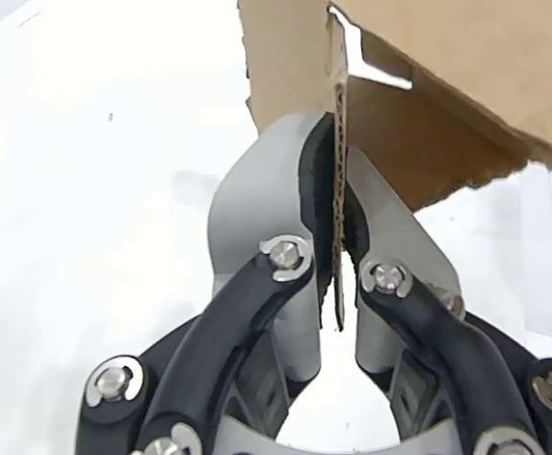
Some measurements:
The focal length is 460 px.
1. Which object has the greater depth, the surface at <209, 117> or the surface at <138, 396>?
surface at <209, 117>
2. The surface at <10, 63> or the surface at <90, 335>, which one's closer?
surface at <90, 335>
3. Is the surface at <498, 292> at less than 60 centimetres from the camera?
Yes.
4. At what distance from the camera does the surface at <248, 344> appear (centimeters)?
8.2
